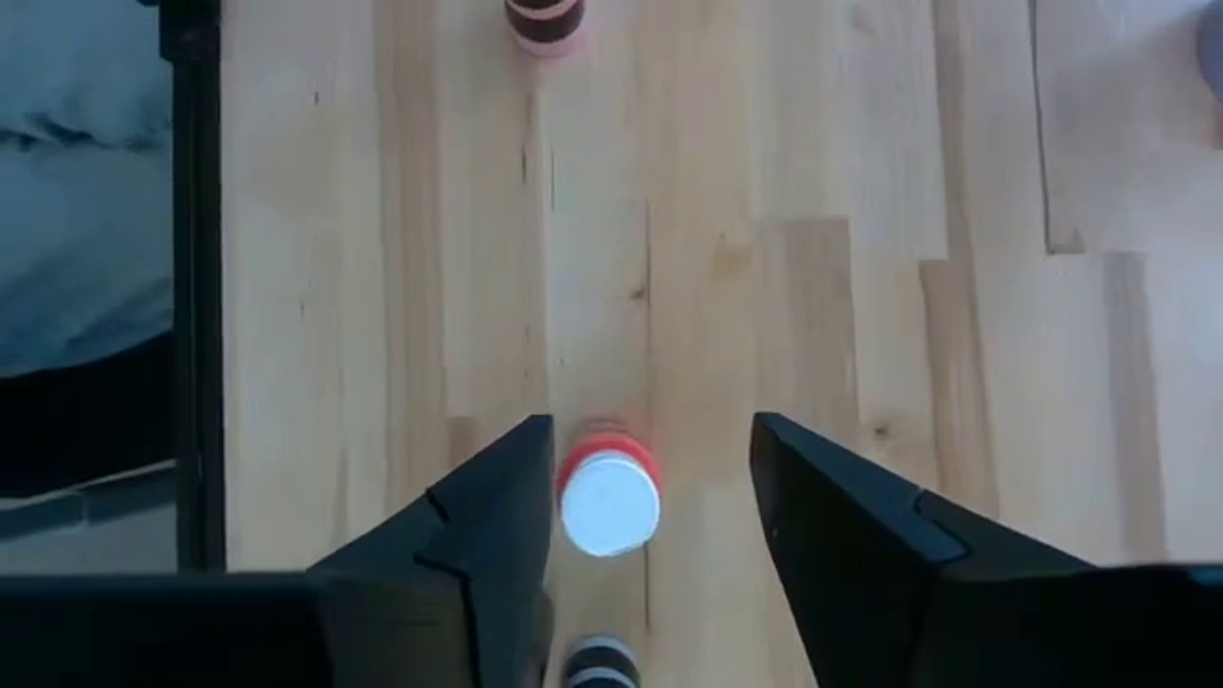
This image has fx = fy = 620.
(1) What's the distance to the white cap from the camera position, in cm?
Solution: ~16.8cm
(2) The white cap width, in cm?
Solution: ~2.7cm
